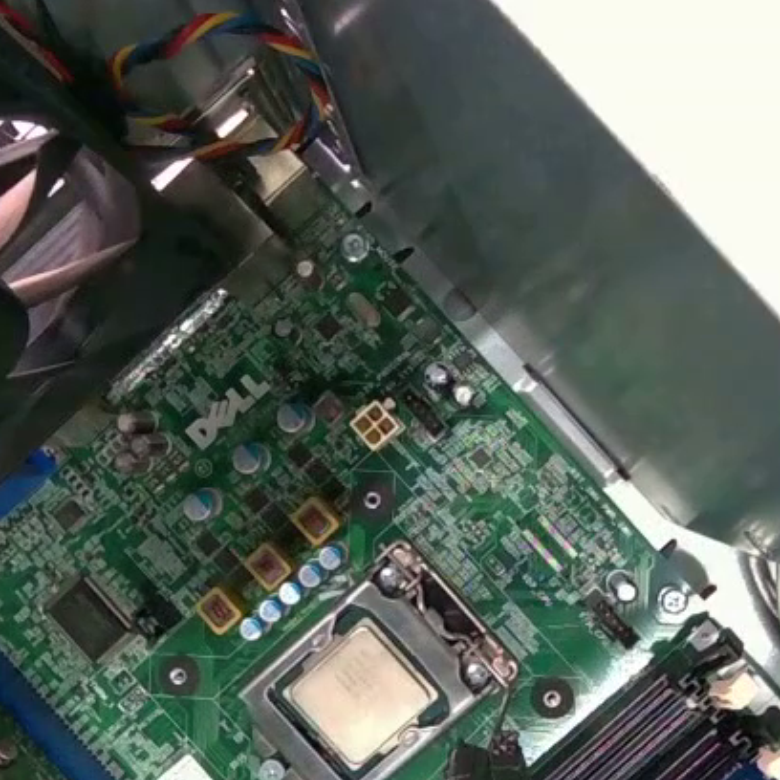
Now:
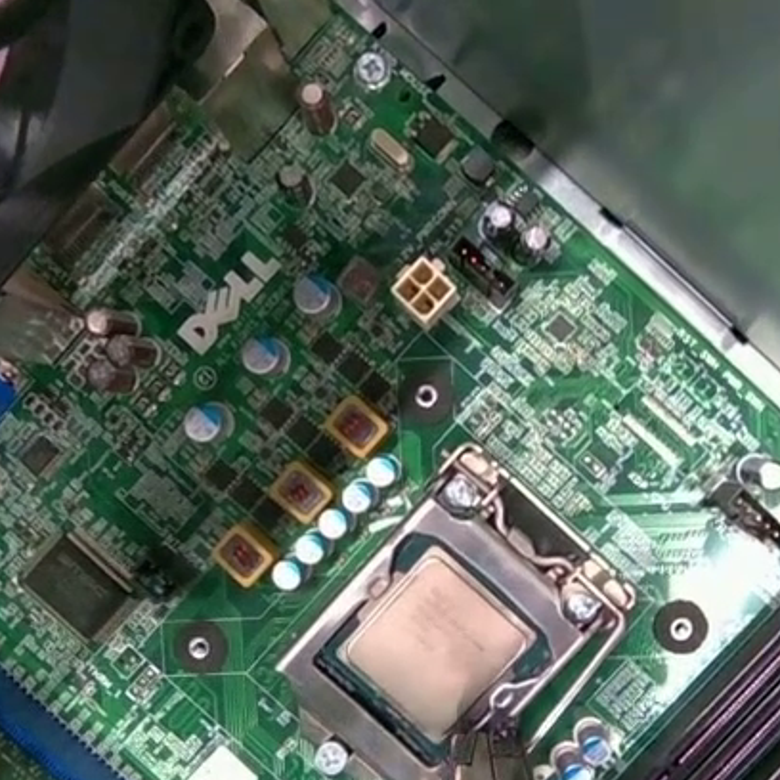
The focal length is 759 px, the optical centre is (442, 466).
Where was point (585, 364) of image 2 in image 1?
[497, 487]
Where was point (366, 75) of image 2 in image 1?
[349, 250]
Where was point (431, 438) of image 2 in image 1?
[372, 533]
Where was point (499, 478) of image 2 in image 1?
[422, 570]
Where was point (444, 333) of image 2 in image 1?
[391, 453]
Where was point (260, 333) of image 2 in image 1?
[249, 439]
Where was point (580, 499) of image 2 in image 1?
[483, 591]
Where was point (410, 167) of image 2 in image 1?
[377, 323]
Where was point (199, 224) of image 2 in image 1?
[211, 349]
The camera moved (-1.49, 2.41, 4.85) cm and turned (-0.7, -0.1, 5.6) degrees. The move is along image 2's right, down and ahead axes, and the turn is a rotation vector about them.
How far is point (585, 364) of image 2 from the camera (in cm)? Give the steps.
Same point in image 1: (497, 487)
Lens distortion: small
Without the rotation = (497, 487) rotated by (0.7, 0.1, -5.6) degrees = (500, 472)
Shift in y = 472 - 364 = 108 px
Pixels from centre = 472 - 466 = 6 px
Depth = (focal length · move down - pixels from centre · move ahead) / shift = (759 · 2.41 - 6 · 4.85) / 108 = (1829.19 - 29.1) / 108 = 1800.09 / 108 = 16.7 cm
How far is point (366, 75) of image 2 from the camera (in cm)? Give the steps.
Same point in image 1: (349, 250)
Lens distortion: small
Without the rotation = (349, 250) rotated by (0.7, 0.1, -5.6) degrees = (329, 250)
Shift in y = 250 - 75 = 175 px
Pixels from centre = 250 - 466 = -216 px
Depth = (focal length · move down - pixels from centre · move ahead) / shift = (759 · 2.41 - (-216) · 4.85) / 175 = (1829.19 - (-1047.6)) / 175 = 2876.79 / 175 = 16.4 cm
